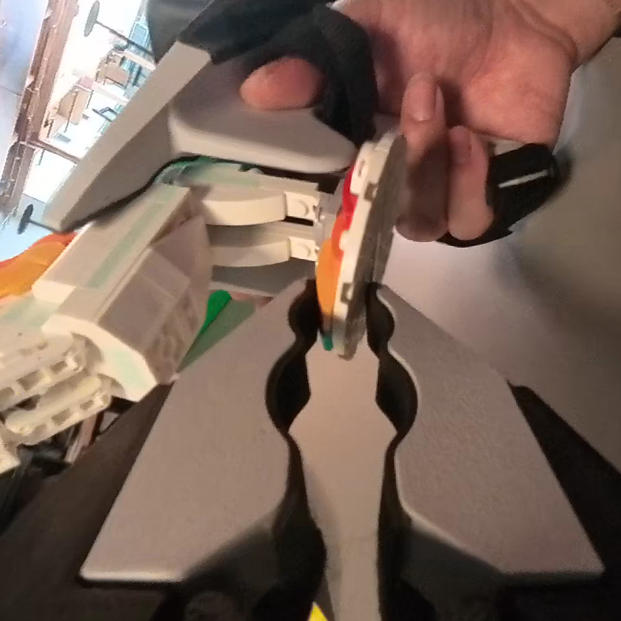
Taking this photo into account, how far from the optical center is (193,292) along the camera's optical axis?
13.7 cm

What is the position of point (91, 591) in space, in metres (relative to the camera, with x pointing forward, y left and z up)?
(0.062, 0.027, -0.035)

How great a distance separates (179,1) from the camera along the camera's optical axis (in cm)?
23.6

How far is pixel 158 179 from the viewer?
14.8 centimetres

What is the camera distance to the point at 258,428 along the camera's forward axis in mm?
85

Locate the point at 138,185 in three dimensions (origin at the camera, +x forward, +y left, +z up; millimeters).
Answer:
(139, 45, 32)

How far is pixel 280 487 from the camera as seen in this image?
0.244ft

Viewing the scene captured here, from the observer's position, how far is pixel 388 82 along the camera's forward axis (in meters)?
0.18

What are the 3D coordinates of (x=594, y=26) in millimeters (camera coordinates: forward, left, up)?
(190, -108, 106)

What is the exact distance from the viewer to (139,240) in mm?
127

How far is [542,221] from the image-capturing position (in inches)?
7.62

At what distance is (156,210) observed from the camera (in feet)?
0.44
